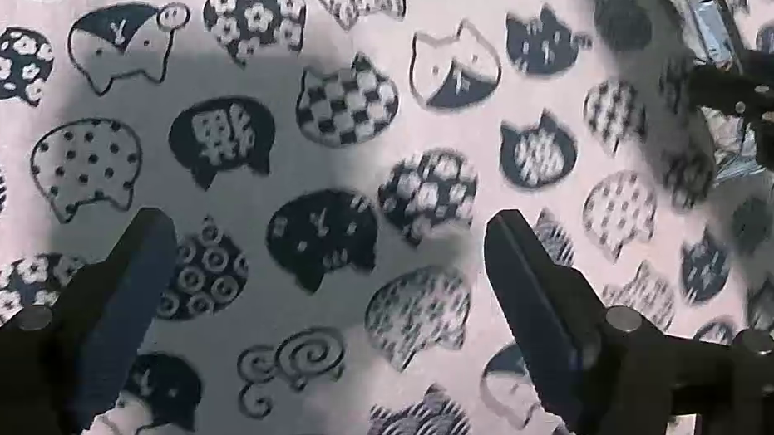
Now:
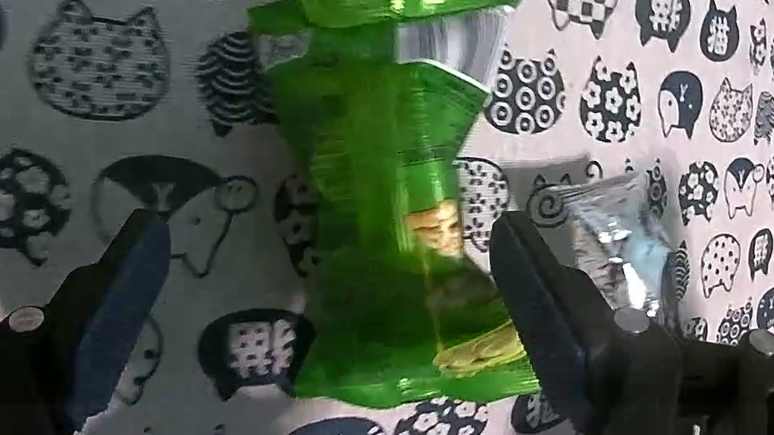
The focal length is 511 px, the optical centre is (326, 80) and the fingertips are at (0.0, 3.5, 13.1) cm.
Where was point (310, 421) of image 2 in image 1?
[290, 198]
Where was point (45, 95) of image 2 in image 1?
out of view
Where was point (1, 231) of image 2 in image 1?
[5, 86]
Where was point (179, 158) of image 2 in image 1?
[126, 3]
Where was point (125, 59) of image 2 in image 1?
out of view
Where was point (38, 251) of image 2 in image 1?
[34, 95]
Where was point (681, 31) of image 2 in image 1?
out of view
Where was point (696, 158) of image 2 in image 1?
out of view
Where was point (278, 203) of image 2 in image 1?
[207, 15]
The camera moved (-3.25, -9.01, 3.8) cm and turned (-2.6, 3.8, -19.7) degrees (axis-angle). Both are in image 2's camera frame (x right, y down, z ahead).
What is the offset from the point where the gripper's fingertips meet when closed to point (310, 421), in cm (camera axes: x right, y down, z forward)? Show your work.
In image 1: (290, 198)
Lens distortion: too large to triangulate
Estimated depth ≈ 14.6 cm
Right of the camera ≈ -0.5 cm
Down from the camera ≈ 11.7 cm
From the fingertips = (right, down, depth) - fingertips = (-0.5, 11.7, 14.6) - (0.0, 3.5, 13.1) = (-0.5, 8.2, 1.5) cm
Between the fingers? no
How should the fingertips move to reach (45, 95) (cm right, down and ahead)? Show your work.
In image 1: out of view, so can't triangulate
Estimated depth ≈ 13.2 cm
Right of the camera ≈ -8.2 cm
Down from the camera ≈ 0.5 cm
From the fingertips = (right, down, depth) - fingertips = (-8.2, 0.5, 13.2) - (0.0, 3.5, 13.1) = (-8.2, -3.0, 0.1) cm
Between the fingers? no
